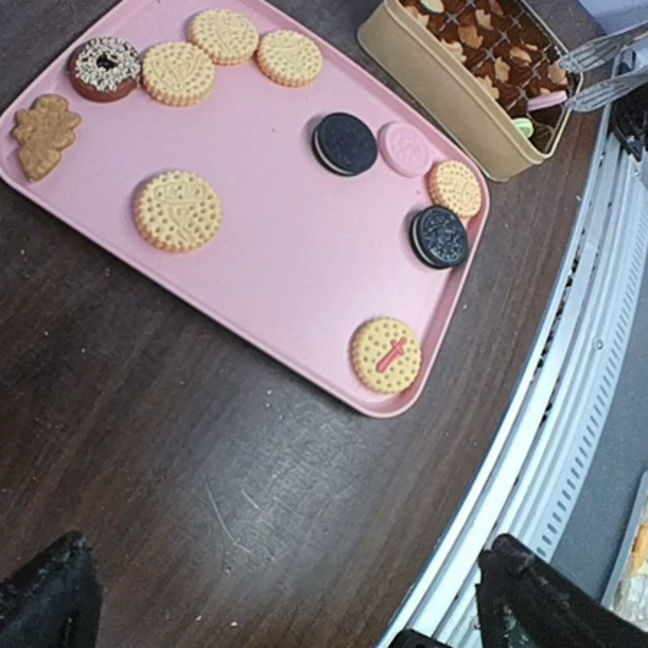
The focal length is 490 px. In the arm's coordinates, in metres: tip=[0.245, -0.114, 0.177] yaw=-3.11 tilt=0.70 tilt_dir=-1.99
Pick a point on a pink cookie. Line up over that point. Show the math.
Pink cookie: pixel (404, 146)
Going straight down, the gripper lands at: (180, 470)
Offset right in the picture ≈ 0.151 m
Offset up in the picture ≈ 0.222 m
Picture right, in the arm's axes = (cos(yaw), sin(yaw)) = (cos(-3.11), sin(-3.11)) = (-1.000, -0.032)
Picture up, in the arm's axes = (-sin(yaw), cos(yaw)) = (0.032, -1.000)
Move = offset right · picture right + offset up · picture up = 0.151 · (-1.000, -0.032) + 0.222 · (0.032, -1.000) = (-0.144, -0.227) m
New position = tip + move = (0.245, -0.114) + (-0.144, -0.227) = (0.101, -0.341) m
Length of the move = √((-0.144)² + (-0.227)²) = 0.269 m
Lined up already (within 0.02 m)? 0.269 ≥ 0.02, so no
